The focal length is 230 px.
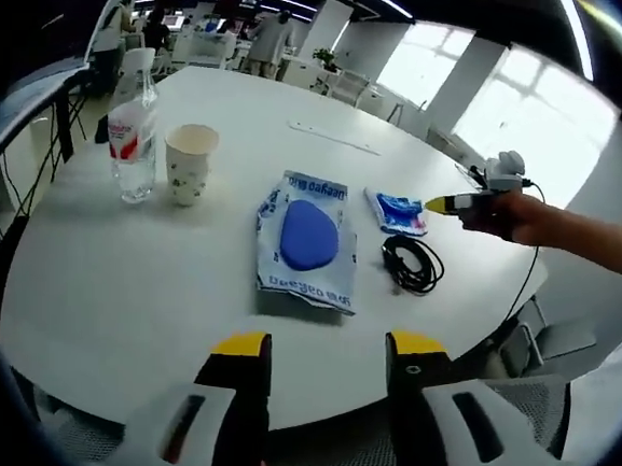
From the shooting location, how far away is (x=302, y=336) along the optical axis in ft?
0.659

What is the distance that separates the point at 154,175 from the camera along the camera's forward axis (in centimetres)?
23.1

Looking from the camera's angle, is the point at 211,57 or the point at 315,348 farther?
the point at 211,57

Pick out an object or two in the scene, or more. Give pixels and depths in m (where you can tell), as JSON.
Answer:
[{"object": "water bottle", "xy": [134, 141]}, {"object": "paper cup", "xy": [192, 164], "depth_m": 0.200}, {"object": "black coiled cable", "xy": [413, 266]}]

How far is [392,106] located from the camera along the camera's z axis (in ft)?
10.735

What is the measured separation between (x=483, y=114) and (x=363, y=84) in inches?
68.62

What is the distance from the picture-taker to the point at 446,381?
0.056 m

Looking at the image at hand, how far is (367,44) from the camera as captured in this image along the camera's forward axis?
4.131 m

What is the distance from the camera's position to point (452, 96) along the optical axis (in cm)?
231.4

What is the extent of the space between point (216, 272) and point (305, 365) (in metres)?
0.123

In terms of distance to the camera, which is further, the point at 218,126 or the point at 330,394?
the point at 218,126

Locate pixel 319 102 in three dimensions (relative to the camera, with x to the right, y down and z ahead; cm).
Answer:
(2.7, -54.6, 84.1)

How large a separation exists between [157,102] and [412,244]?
2.165ft

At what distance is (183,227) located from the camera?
22.9cm

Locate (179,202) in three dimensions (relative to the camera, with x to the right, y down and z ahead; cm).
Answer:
(-16.0, -3.6, 24.1)

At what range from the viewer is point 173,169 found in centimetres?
20.4

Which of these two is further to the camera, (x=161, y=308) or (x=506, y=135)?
(x=506, y=135)

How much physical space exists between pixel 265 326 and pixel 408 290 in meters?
0.207
